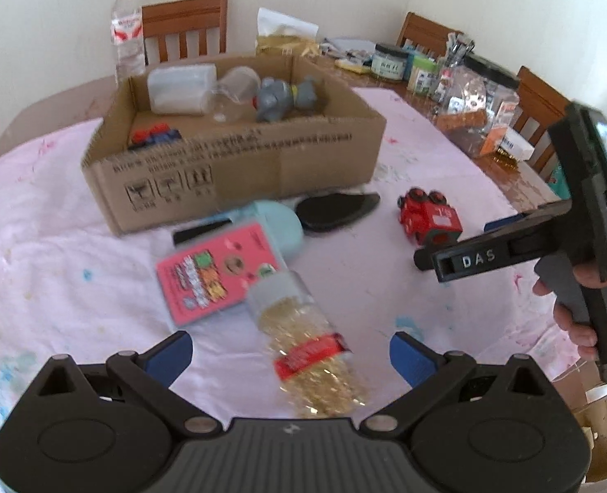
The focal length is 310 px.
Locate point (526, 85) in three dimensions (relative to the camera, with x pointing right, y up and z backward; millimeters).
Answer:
(806, 588, -765)

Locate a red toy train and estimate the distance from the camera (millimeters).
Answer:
(429, 222), 242 millimeters

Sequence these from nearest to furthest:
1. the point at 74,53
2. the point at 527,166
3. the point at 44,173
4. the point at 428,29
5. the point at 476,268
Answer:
the point at 476,268, the point at 44,173, the point at 527,166, the point at 74,53, the point at 428,29

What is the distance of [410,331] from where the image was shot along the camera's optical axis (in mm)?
203

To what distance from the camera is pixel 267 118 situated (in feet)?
1.06

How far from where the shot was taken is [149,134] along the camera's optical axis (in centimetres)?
25.7

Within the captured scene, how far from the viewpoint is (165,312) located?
7.58 inches

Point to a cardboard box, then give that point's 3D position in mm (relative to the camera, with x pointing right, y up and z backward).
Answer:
[233, 158], at (-52, 67, -220)

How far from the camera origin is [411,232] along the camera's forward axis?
0.26 metres

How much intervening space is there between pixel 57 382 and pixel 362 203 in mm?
257

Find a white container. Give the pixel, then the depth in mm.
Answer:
[182,88], 317 mm

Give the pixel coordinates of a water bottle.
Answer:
[128, 35]

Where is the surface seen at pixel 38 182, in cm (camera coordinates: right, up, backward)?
(-32.3, 8.4, -26.5)

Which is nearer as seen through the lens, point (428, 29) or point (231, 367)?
point (231, 367)

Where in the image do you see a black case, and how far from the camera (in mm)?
(336, 212), 259 mm

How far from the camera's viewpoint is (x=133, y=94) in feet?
1.10

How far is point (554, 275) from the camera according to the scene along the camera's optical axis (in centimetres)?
16.2

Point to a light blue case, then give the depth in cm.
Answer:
(282, 228), 22.7 cm

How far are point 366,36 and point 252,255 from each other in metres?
1.59

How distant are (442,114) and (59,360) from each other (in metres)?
0.53

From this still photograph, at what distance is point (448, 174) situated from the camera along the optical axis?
1.134 ft

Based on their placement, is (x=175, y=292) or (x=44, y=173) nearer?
(x=175, y=292)

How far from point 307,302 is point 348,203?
125 mm
